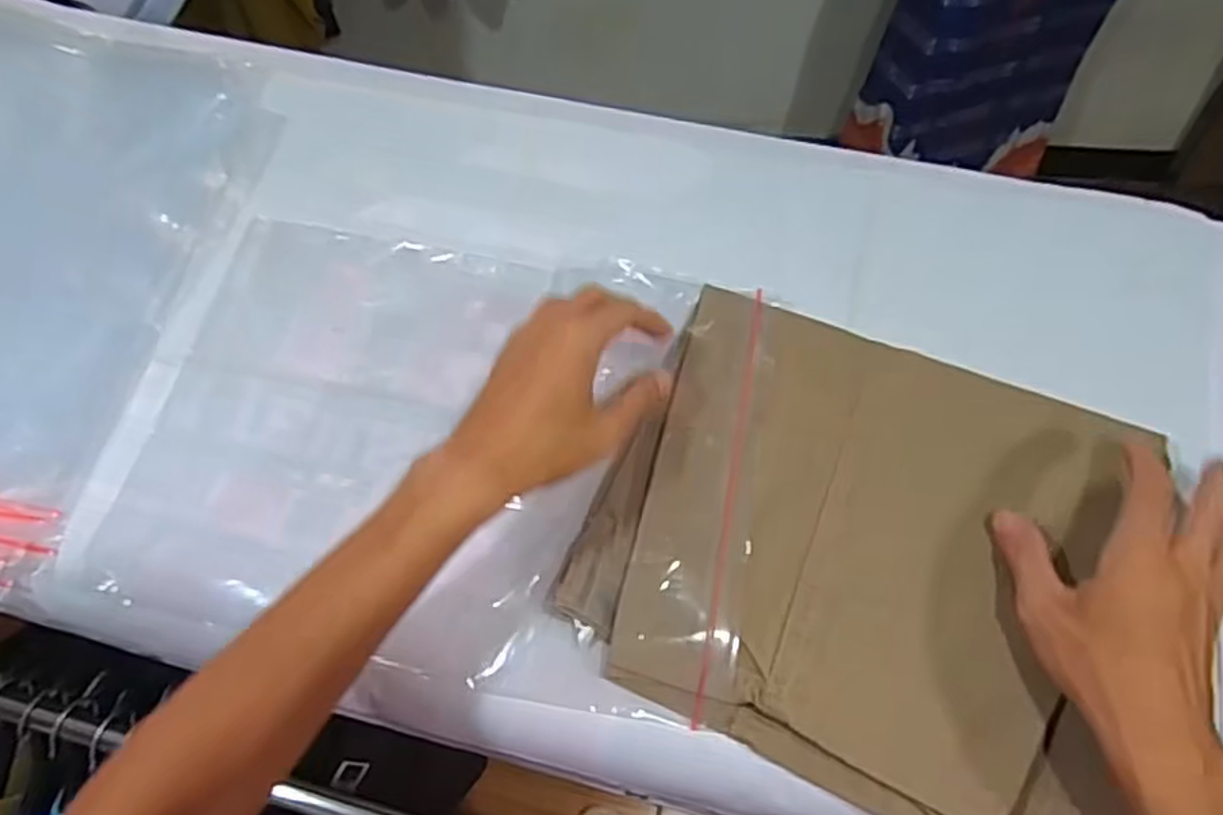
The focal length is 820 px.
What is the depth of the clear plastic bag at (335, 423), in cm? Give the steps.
Edge pixels: (114, 428), (585, 527)
Physical size ~ 31.1 cm
Apparent size = sqrt((585 - 114)**2 + (527 - 428)**2) = 481 px
Distance = focal length * physical size / apparent size = 820 * 31.1 / 481 = 53.0 cm
